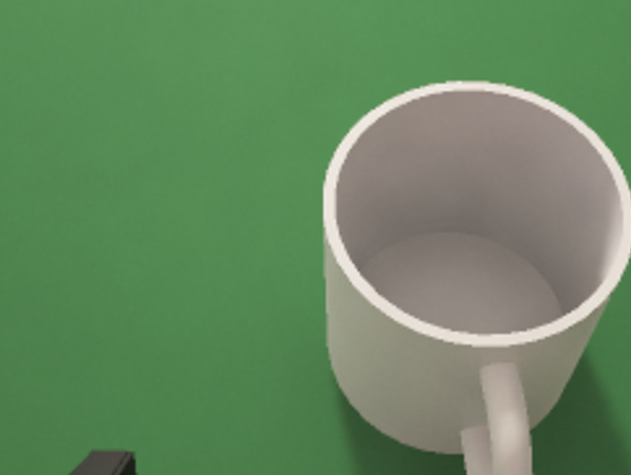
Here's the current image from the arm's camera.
From the viewpoint of this photo, the mug at <470, 257> is three hundred thirty-two millimetres away.
The distance between the lens and the spot at pixel <462, 6> is three hundred ninety-seven millimetres.
By my estimate, the spot at pixel <483, 103> is two hundred seventy-seven millimetres from the camera.
The spot at pixel <462, 233> lies at roughly three hundred thirty-seven millimetres from the camera.
The camera depth at the spot at pixel <468, 392> is two hundred fifty-seven millimetres.
The vector from the spot at pixel <181, 189> to the mug at <470, 257> has a length of one hundred four millimetres.
